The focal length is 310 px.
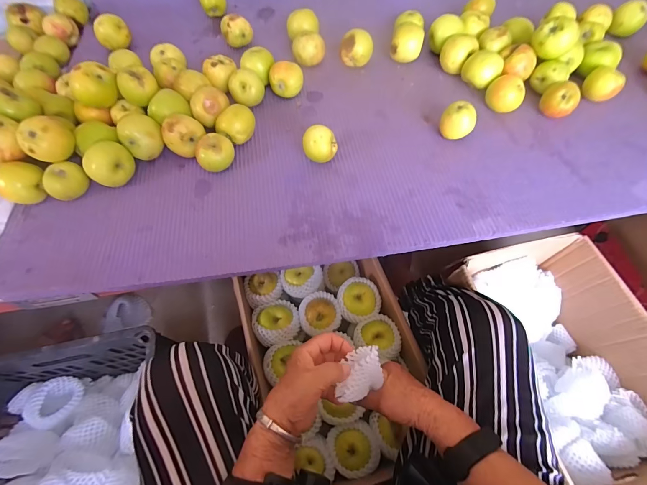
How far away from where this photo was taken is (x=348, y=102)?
0.573 metres

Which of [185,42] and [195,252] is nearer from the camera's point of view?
[195,252]

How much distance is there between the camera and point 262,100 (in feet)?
1.841

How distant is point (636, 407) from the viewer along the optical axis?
0.567 m

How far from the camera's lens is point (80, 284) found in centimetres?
40.0

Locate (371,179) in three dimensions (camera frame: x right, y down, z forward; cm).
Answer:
(7.5, -9.9, 48.7)

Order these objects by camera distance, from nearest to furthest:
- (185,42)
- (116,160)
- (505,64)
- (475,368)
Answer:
(475,368) → (116,160) → (505,64) → (185,42)

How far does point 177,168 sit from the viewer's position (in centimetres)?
49.9

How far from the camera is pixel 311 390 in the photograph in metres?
0.310

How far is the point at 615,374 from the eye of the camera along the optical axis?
617mm

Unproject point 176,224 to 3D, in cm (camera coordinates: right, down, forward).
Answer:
(-21.3, -2.6, 45.2)

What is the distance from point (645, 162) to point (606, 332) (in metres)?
0.335

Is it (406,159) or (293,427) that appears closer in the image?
(293,427)

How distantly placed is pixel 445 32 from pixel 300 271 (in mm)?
540

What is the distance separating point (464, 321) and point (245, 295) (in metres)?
0.382

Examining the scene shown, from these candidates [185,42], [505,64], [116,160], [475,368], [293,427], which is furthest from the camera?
[185,42]

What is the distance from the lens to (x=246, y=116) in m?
0.494

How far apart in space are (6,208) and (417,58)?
2.417 feet

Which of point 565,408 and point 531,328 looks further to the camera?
point 531,328

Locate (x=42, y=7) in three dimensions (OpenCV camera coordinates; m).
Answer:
(-0.600, -0.500, 0.664)

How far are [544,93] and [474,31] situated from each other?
191 millimetres

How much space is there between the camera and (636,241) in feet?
2.385

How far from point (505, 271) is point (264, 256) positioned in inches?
21.64
